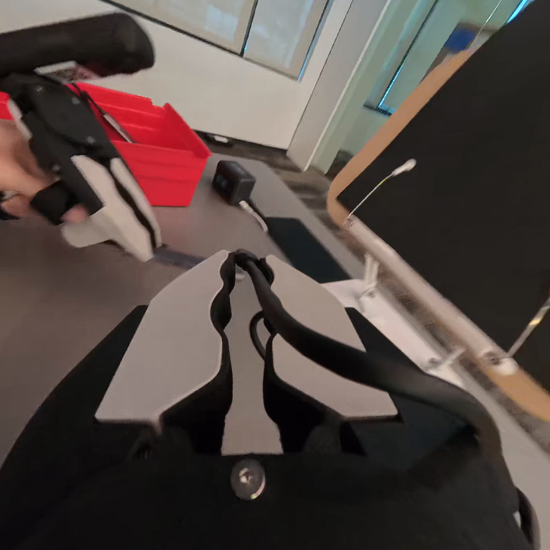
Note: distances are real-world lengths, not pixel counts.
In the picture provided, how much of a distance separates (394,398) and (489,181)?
0.315 m

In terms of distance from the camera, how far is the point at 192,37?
2373 millimetres

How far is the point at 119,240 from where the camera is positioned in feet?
0.741

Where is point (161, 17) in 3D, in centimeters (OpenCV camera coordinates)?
(-89.0, -198.4, 219.2)

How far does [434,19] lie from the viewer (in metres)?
3.522

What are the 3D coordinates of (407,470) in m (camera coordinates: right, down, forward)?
(0.024, 0.036, 0.058)

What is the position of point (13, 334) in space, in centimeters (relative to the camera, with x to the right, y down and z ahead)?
(-23.3, 5.2, 24.2)

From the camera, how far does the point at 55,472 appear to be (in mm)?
51

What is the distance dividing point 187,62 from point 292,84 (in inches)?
44.50

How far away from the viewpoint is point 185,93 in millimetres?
2570

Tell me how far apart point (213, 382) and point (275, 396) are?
15 millimetres

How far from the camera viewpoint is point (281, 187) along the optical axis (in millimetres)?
735

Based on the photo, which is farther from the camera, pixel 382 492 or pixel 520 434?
pixel 520 434

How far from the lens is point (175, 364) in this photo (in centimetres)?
7.4

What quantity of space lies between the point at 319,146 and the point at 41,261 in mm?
3671

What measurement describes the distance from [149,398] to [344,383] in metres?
0.046

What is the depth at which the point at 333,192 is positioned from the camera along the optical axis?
0.404 m

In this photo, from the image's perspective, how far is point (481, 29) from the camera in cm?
244.9

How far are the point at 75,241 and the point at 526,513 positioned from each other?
517 millimetres
